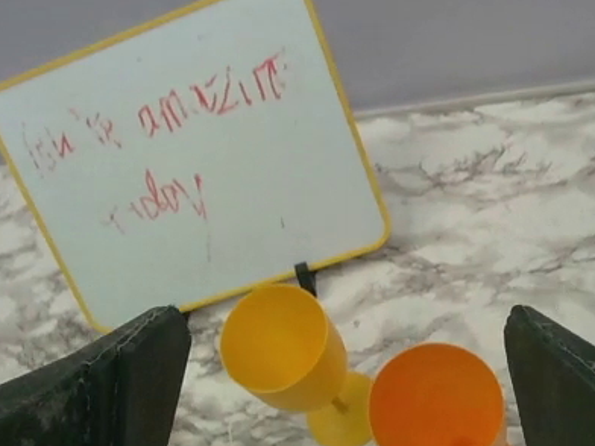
- Let's figure out how wide the whiteboard seen at (187,158) is. Round it.
- 34 cm
- What's the range from the camera to the whiteboard seen at (187,158)? Round it.
- 59 cm
